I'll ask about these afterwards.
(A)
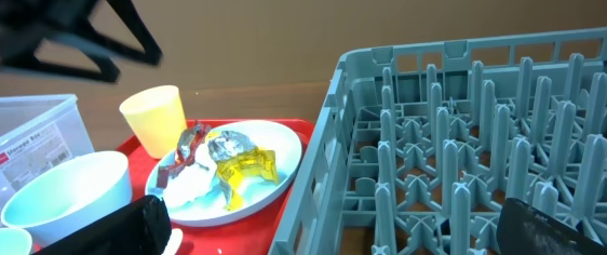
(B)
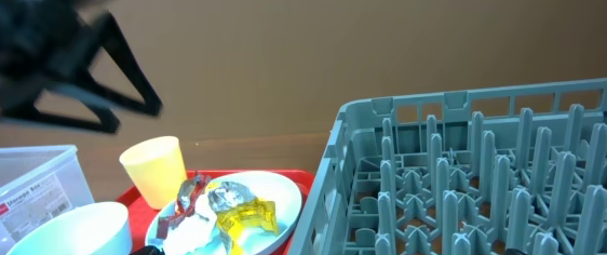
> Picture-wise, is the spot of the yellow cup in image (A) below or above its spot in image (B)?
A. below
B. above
B
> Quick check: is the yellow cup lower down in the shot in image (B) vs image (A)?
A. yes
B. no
A
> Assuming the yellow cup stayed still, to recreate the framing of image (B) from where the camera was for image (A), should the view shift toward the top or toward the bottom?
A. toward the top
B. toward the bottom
A
